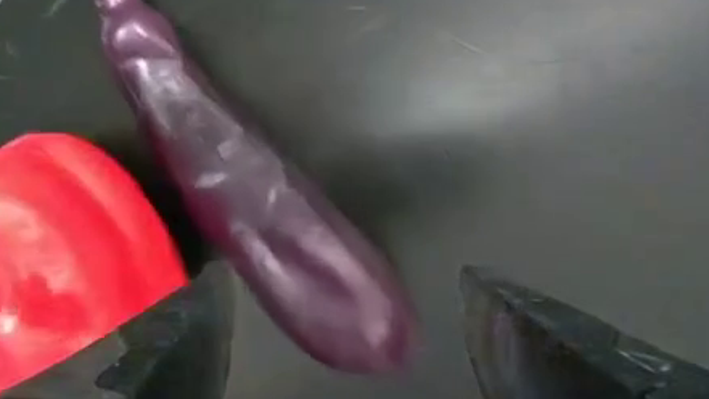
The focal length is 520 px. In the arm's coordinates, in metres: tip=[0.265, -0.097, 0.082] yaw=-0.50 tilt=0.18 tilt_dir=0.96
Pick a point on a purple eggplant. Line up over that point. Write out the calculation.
Purple eggplant: pixel (251, 198)
Going straight down, the gripper lands at: (334, 236)
Error right in the picture ≈ -0.025 m
Error up in the picture ≈ 0.009 m
Picture right, in the arm's axes = (cos(yaw), sin(yaw)) = (cos(-0.50), sin(-0.50)) = (0.878, -0.479)
Picture up, in the arm's axes = (-sin(yaw), cos(yaw)) = (0.479, 0.878)
Move = error right × picture right + error up × picture up = -0.025 × (0.878, -0.479) + 0.009 × (0.479, 0.878) = (-0.018, 0.020) m
Goal = tip + move = (0.265, -0.097) + (-0.018, 0.020) = (0.247, -0.077) m
Distance to move = √((-0.018)² + 0.020²) = 0.027 m
Already lined up (within 0.02 m)? 0.027 ≥ 0.02, so no
